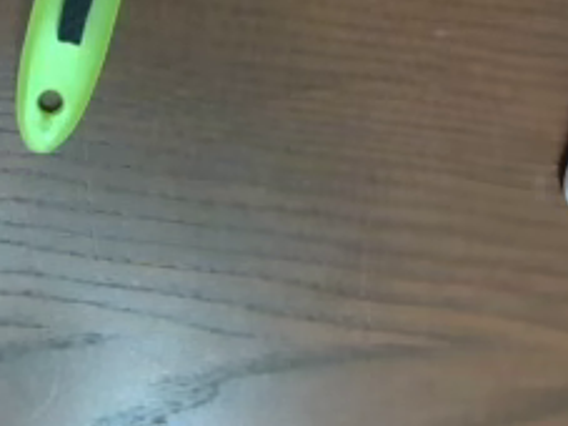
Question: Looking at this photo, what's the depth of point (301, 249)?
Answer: 250 mm

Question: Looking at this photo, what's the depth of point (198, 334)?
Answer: 249 mm

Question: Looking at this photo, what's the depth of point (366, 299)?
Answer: 261 mm

